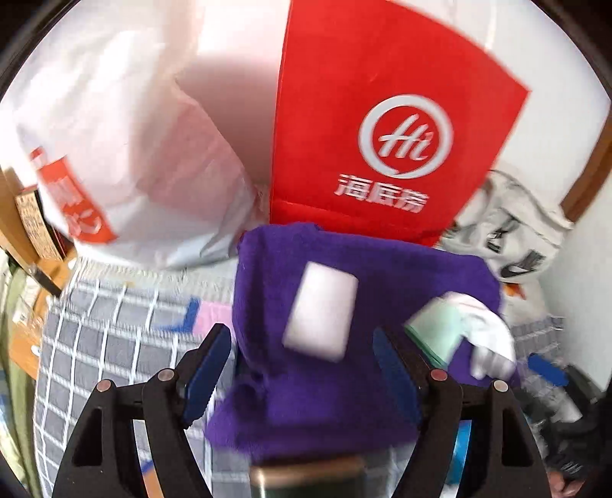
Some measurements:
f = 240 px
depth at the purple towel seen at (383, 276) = 0.267 metres
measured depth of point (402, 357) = 0.082 metres
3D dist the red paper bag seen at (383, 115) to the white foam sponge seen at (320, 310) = 0.172 metres
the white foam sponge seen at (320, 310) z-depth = 0.199 metres
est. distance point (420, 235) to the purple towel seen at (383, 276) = 0.072 metres
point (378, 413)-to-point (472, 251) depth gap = 0.097 metres
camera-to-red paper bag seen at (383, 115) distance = 0.152 metres
